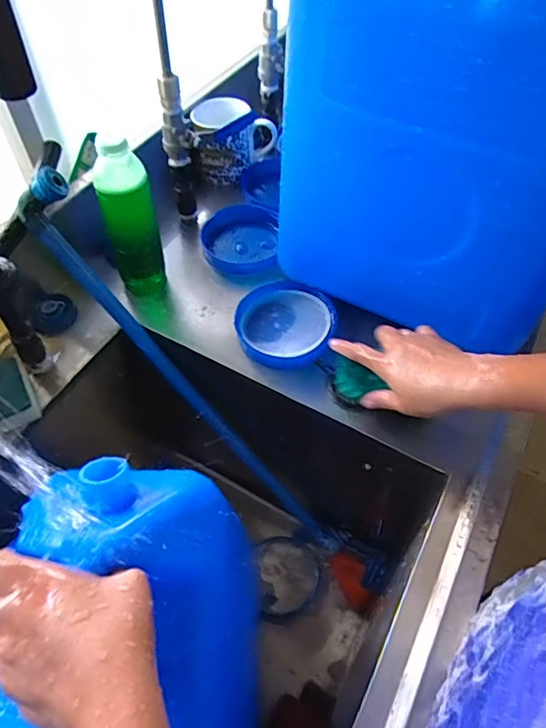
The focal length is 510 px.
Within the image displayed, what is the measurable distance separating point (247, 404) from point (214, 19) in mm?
953

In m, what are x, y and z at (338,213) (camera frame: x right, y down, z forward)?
(0.067, -0.155, 0.522)

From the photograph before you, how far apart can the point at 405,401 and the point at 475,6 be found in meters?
0.321

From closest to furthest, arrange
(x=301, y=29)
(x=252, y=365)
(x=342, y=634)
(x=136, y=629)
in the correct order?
(x=136, y=629) → (x=301, y=29) → (x=252, y=365) → (x=342, y=634)

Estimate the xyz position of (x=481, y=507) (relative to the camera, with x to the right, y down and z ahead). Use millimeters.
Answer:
(203, 140, 500)

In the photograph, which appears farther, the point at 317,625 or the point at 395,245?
the point at 317,625

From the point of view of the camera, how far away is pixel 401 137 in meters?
0.439

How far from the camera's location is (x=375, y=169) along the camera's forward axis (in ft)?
1.543

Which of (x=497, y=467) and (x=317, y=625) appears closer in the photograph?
(x=497, y=467)

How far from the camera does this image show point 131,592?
0.974 ft

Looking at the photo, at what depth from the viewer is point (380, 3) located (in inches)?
15.21

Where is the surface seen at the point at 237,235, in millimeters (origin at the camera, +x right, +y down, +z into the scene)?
(-51, -184, 730)

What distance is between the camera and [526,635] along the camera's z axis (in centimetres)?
27.3

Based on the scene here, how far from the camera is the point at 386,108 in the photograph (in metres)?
0.429

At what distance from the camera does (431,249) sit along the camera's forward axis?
1.661 feet

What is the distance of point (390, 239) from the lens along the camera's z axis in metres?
0.516

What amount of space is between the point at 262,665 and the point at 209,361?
1.389 ft

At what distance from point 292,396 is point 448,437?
0.174 m

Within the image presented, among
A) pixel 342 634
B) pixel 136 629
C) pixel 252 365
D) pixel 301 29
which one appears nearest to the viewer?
pixel 136 629

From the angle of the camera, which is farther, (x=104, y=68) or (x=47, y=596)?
(x=104, y=68)

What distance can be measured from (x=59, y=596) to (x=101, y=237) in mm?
531

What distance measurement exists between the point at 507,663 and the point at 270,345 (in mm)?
403

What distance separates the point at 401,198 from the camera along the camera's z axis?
18.84 inches
